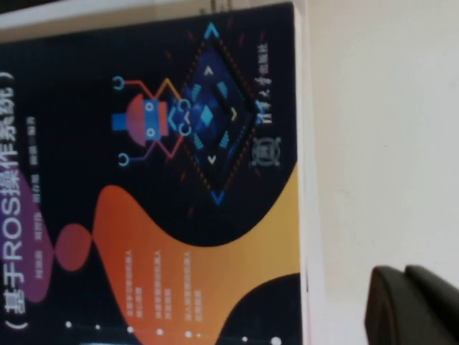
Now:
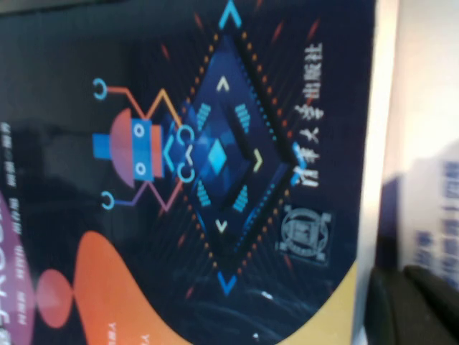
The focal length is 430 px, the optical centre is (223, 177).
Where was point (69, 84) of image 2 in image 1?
out of view
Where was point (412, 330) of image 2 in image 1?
on the gripper
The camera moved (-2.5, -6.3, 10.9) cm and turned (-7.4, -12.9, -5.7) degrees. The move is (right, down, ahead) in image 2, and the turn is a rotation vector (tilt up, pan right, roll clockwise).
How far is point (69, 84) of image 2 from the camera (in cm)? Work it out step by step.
In image 1: out of view, so can't triangulate
Estimated depth ≈ 15.5 cm
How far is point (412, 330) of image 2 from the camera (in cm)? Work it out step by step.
In image 1: it moves with the camera, so can't triangulate
Estimated depth ≈ 8.2 cm
